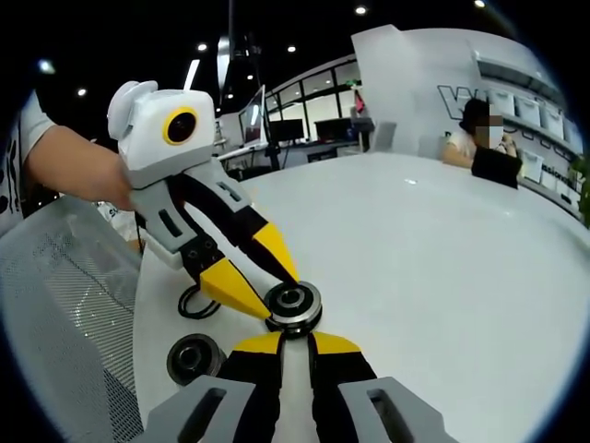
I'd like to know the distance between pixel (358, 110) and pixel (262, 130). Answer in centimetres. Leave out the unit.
200.9
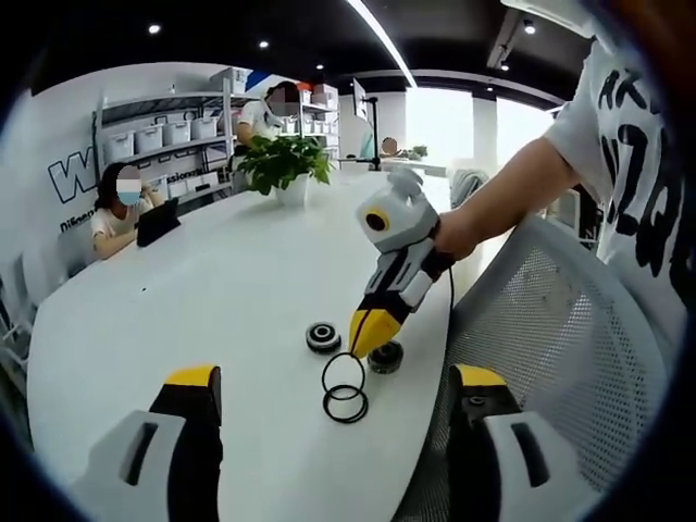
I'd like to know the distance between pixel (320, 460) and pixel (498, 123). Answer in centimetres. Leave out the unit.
587.8
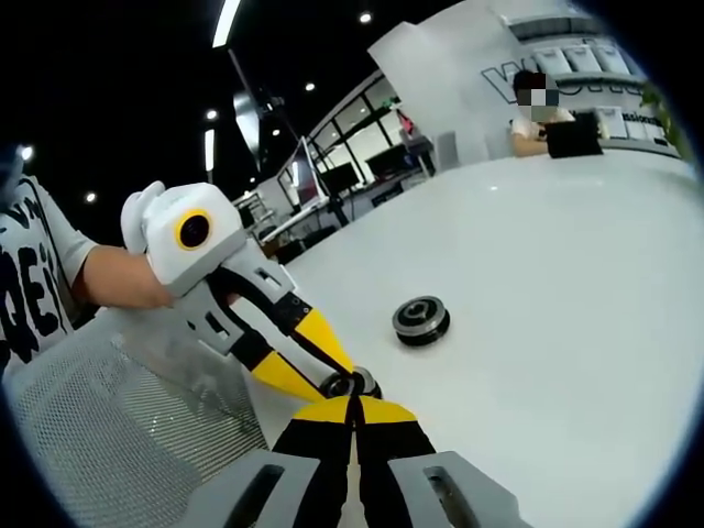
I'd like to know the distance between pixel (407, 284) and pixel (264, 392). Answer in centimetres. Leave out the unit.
18.8
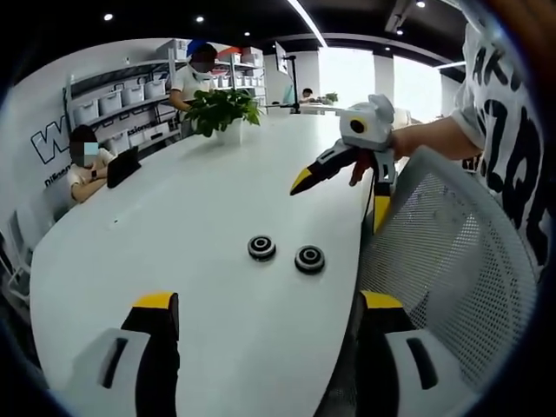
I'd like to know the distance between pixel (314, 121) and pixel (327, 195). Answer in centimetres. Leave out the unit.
110.5
